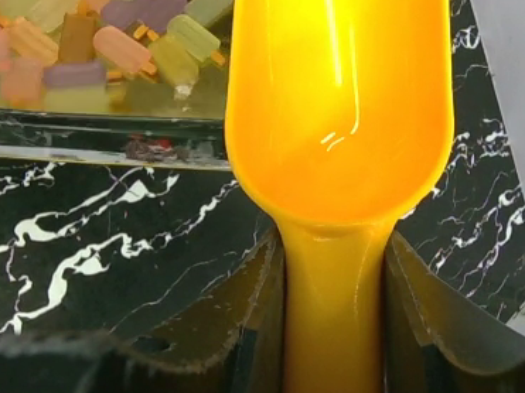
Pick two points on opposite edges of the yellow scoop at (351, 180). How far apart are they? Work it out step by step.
True size ≈ 3.9 cm
Opposite edges: (239, 180), (436, 180)
Size in pixels = 436 - 239 = 197 px
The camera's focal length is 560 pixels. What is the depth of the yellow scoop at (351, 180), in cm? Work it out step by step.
Depth = focal length × true size / size in pixels = 560 × 3.9 / 197 = 11.1 cm
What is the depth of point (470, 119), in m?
0.675
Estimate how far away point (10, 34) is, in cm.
26.6
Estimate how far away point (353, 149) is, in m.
0.114
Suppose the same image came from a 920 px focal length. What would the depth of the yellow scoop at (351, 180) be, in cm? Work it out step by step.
Depth = focal length × true size / size in pixels = 920 × 3.9 / 197 = 18.2 cm
